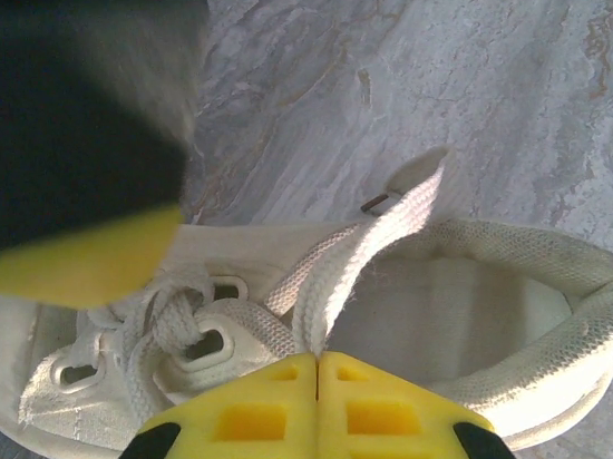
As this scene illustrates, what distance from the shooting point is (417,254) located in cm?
13.1

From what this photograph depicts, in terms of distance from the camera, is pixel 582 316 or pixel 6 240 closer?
pixel 6 240

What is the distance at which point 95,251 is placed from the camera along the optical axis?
7.4 cm

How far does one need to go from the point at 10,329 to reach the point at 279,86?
0.175m

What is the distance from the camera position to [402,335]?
13.2 centimetres

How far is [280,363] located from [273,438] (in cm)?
1.4

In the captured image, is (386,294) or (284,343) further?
(386,294)

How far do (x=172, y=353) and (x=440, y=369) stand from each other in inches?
2.97

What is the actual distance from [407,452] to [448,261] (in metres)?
0.078

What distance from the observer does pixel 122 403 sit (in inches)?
5.83

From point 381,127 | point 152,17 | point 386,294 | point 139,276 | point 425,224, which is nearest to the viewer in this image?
point 152,17

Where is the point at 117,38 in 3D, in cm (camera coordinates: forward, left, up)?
(6.1, 2.7, 2.7)

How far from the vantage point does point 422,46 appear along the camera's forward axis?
0.240 meters

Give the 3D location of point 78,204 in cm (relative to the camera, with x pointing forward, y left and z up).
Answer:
(6.8, 3.6, 0.4)

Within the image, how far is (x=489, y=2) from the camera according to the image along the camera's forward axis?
0.796 feet

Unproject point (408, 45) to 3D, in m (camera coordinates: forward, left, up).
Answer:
(0.243, -0.058, 0.104)

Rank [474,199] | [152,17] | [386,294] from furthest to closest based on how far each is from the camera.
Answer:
1. [474,199]
2. [386,294]
3. [152,17]

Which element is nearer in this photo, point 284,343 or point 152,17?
point 152,17

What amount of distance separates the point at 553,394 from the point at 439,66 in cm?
18.5

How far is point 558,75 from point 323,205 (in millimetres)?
138

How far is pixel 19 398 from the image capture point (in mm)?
157

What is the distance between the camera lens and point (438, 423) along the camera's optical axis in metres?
0.064

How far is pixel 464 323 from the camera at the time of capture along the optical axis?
0.126 meters
